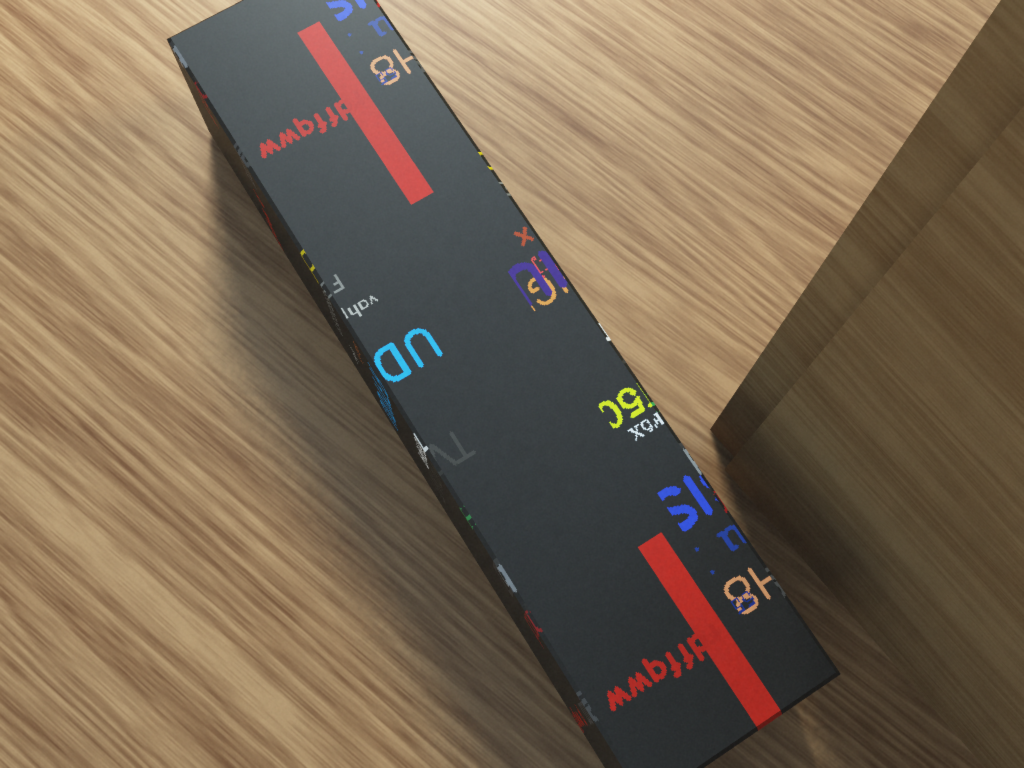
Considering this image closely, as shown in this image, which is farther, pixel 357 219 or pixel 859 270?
pixel 357 219

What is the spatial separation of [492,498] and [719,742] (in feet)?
0.19

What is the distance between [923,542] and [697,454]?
0.07m

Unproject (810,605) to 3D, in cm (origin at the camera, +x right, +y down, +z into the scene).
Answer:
(6.4, 4.7, 25.8)

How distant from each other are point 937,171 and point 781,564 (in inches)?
5.37

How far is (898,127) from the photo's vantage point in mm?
291

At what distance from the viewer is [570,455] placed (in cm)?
22.5

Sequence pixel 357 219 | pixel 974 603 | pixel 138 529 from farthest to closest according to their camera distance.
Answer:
pixel 138 529 → pixel 357 219 → pixel 974 603

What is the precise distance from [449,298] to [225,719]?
0.10 m

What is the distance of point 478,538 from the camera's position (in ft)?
0.73

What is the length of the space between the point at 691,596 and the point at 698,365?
0.232ft

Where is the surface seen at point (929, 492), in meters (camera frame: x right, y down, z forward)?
(0.065, 0.017, 0.187)

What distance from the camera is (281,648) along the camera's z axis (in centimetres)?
25.3

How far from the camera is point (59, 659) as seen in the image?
0.25 m

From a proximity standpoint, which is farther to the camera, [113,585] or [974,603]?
[113,585]

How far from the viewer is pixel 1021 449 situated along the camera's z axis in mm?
156

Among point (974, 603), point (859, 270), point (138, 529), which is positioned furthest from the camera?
point (138, 529)

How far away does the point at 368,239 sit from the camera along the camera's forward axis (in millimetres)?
237

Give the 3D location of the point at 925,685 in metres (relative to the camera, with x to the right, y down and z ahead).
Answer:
(0.085, 0.062, 0.247)

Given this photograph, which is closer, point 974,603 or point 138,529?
point 974,603

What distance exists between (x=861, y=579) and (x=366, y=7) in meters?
0.15

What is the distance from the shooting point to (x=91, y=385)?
0.27 m

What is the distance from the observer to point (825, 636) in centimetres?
25.6
